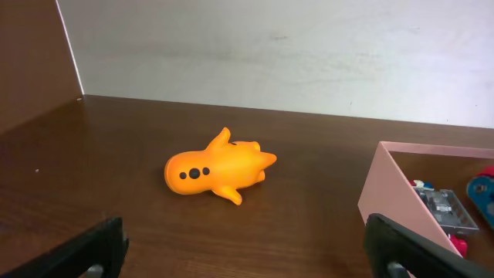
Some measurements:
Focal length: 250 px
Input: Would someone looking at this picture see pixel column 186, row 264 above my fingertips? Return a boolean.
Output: false
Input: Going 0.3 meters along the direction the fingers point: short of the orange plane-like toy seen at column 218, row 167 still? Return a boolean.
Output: false
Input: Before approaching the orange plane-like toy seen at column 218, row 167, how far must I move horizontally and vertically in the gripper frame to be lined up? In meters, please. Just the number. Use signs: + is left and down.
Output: (+0.037, +0.102)
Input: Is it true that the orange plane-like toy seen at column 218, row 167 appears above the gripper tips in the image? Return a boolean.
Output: true
